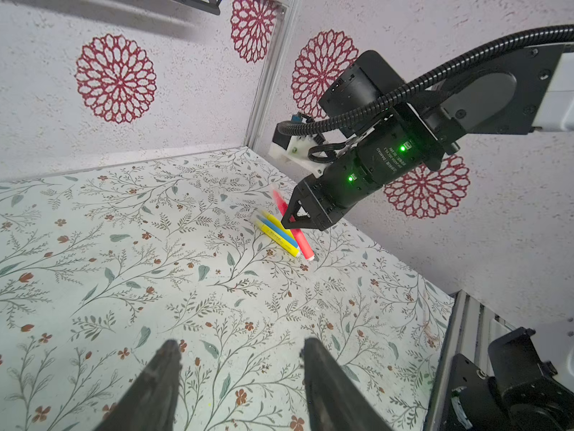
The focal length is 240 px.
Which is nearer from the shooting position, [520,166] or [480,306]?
[520,166]

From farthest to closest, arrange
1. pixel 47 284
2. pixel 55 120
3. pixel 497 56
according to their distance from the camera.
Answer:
pixel 55 120, pixel 47 284, pixel 497 56

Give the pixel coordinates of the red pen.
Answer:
(304, 245)

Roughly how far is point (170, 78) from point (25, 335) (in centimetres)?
55.5

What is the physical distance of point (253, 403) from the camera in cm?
29.7

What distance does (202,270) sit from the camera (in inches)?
15.95

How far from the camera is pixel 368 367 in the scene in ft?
1.320

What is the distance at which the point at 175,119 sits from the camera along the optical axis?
62.8 centimetres

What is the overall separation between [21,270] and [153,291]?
0.182 metres

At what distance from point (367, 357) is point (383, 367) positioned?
0.026 m

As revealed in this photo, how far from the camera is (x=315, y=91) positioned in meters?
0.740

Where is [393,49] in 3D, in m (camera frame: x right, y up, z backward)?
(0.239, 0.360, -0.607)

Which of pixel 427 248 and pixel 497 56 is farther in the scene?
pixel 427 248

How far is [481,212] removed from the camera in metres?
0.602

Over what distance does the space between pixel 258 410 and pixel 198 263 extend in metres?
0.221

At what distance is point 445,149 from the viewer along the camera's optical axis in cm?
24.7

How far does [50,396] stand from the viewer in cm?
21.3

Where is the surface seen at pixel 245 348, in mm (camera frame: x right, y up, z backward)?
(-61, -178, -340)
